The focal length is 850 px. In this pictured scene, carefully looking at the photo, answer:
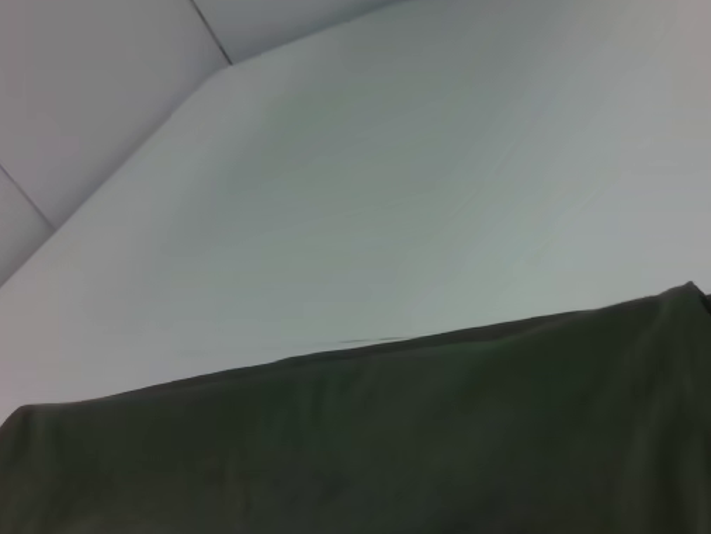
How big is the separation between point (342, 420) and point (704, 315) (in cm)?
19.3

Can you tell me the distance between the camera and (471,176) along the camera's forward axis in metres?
0.604

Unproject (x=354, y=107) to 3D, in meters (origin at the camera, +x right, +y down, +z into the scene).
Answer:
(-0.001, -0.158, 0.838)

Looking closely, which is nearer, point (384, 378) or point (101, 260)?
point (384, 378)

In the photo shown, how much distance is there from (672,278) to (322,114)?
519mm

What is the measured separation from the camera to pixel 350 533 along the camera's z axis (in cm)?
38.8

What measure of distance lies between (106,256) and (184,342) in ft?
0.925

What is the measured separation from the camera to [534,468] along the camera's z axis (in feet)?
1.176

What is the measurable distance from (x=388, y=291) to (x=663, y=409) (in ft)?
0.752

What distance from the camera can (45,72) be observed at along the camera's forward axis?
3.396 feet

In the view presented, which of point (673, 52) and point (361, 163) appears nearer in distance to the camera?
point (673, 52)

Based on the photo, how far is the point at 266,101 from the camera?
1007 millimetres

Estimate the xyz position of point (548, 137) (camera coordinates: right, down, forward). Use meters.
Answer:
(0.135, -0.091, 0.592)

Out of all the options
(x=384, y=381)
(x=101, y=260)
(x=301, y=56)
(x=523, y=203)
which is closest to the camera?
(x=384, y=381)

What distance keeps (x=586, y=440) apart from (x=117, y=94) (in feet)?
2.998

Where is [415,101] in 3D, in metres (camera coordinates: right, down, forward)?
(0.054, -0.151, 0.772)

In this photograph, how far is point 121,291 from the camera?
2.516ft

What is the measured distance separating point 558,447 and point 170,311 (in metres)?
0.394

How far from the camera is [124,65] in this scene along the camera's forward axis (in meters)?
1.123

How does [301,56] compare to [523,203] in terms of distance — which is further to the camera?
[301,56]

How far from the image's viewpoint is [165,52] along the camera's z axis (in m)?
1.174

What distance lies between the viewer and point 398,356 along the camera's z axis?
0.472 metres

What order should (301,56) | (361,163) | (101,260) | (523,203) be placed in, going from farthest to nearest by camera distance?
(301,56)
(101,260)
(361,163)
(523,203)
